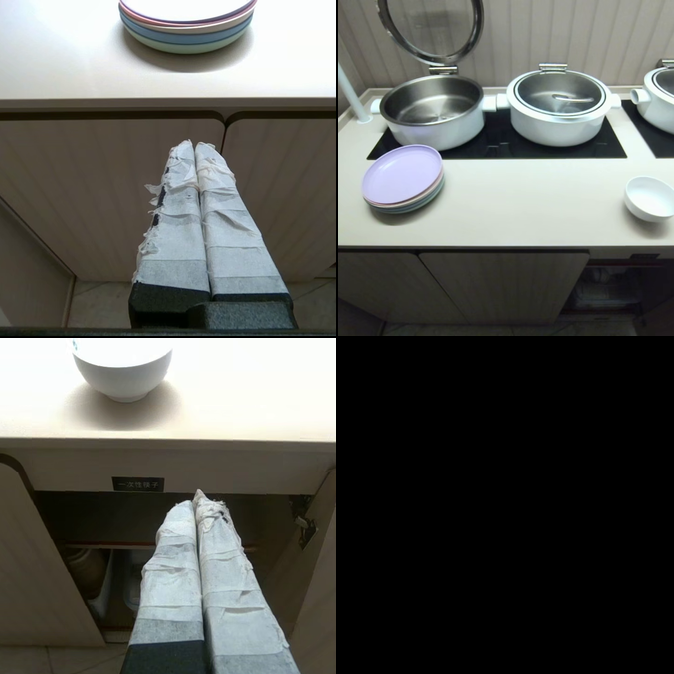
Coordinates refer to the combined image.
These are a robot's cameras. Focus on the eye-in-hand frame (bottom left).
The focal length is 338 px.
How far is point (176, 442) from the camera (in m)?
0.346
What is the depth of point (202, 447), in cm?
35.2
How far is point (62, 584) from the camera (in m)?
0.647
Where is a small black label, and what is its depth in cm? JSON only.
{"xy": [138, 483], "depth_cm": 41.6}
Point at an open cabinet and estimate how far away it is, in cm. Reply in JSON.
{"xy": [124, 522], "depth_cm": 77.6}
